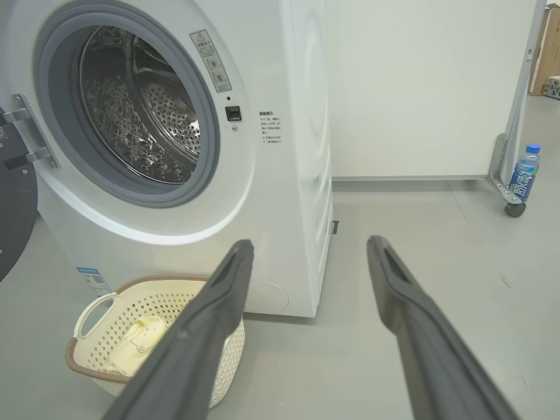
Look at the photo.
- Which of these two is further from the camera: the spot at (186,338), the spot at (293,201)?
- The spot at (293,201)
- camera to the spot at (43,380) distance pls
- 63cm
- What's the z-distance of the spot at (531,395) from the camera?
- 43cm
- How much is the distance from the spot at (293,201) to the spot at (472,266)?
- 55cm
- Can you tell how far the spot at (238,280) is from the camera?
- 9cm
- Is it the spot at (426,67) or the spot at (472,266) that's farther from the camera?
- The spot at (426,67)
